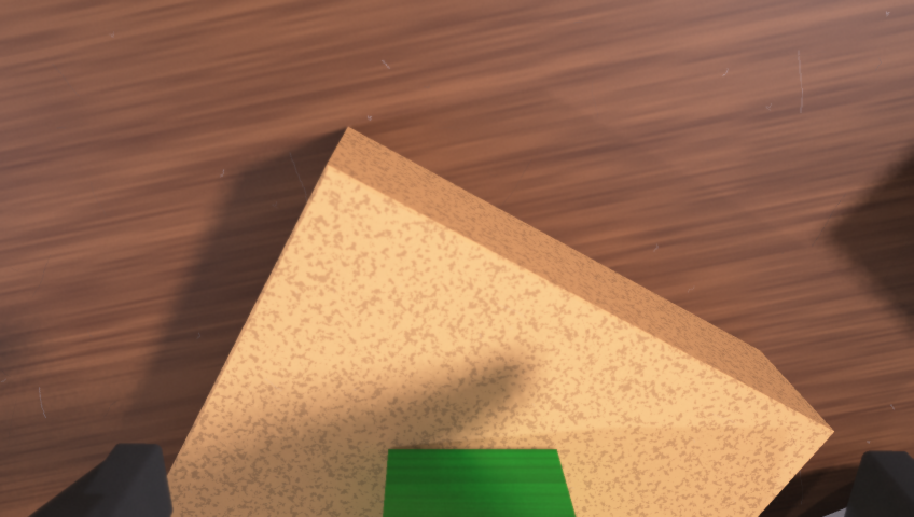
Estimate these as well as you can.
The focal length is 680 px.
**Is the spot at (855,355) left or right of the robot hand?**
right

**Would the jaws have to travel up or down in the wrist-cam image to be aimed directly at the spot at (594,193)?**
up

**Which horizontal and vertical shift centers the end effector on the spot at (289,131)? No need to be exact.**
left by 58 millimeters / up by 33 millimeters

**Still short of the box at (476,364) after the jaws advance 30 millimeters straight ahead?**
yes

